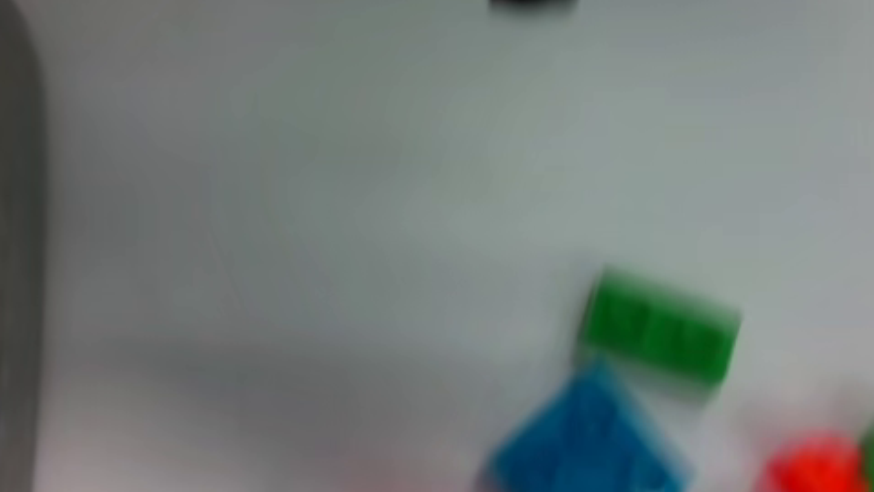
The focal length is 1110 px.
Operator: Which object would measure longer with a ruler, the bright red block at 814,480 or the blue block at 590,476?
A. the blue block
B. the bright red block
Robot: A
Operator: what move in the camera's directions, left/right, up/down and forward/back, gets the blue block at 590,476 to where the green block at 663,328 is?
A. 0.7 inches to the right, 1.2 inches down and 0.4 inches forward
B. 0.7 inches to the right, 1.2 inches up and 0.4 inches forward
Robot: B
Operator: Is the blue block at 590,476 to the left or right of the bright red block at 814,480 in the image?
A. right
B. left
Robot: B
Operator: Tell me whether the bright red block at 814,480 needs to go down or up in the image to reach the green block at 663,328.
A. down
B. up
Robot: B
